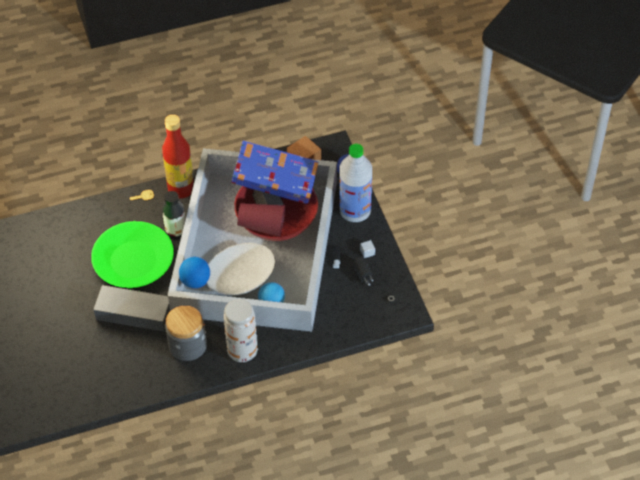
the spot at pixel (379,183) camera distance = 14.5 feet
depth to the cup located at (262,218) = 10.2 feet
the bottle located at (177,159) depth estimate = 10.4 feet
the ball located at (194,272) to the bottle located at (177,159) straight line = 0.9 feet
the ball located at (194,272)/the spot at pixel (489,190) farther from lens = the spot at pixel (489,190)
